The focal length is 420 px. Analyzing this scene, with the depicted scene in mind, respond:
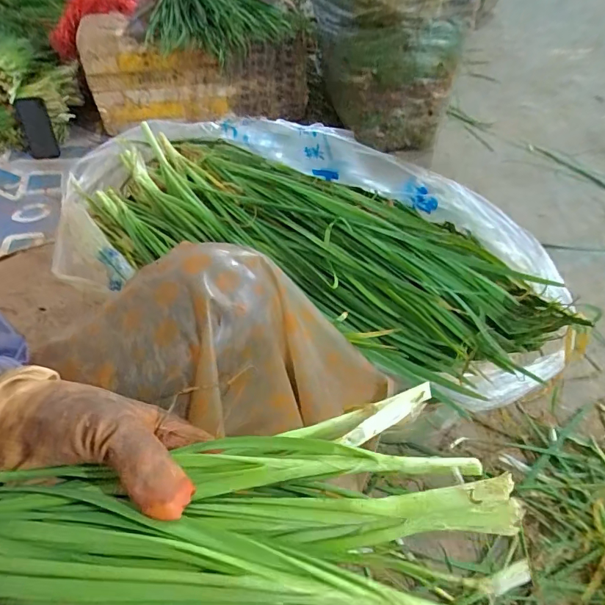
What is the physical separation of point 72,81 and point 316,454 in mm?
1332

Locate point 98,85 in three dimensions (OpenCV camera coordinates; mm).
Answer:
(-540, -575, 1121)

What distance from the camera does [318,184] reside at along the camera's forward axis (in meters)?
0.593

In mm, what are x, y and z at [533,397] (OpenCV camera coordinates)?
(383, 158, 702)

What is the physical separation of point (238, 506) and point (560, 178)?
1.229m

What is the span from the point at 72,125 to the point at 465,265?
119.3 cm

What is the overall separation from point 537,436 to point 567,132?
969mm

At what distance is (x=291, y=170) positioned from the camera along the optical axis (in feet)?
2.034

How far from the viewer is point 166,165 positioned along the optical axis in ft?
1.768

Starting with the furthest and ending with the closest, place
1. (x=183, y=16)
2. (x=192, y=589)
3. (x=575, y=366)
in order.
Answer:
(x=183, y=16)
(x=575, y=366)
(x=192, y=589)

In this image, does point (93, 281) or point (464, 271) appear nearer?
point (464, 271)

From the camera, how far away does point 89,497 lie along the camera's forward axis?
200mm

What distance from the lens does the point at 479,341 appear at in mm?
425

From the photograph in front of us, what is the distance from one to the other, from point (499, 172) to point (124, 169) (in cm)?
95.1

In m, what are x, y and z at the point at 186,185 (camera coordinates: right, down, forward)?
(-0.146, -0.148, 0.533)

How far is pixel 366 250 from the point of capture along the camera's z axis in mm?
484

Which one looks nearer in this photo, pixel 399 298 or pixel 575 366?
pixel 399 298

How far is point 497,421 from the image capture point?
69.2 centimetres

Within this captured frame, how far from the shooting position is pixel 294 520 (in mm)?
185

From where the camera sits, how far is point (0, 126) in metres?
1.082

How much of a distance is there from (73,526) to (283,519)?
0.319ft

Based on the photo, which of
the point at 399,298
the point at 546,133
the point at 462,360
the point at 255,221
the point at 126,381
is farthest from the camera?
the point at 546,133

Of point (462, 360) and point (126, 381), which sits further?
point (462, 360)
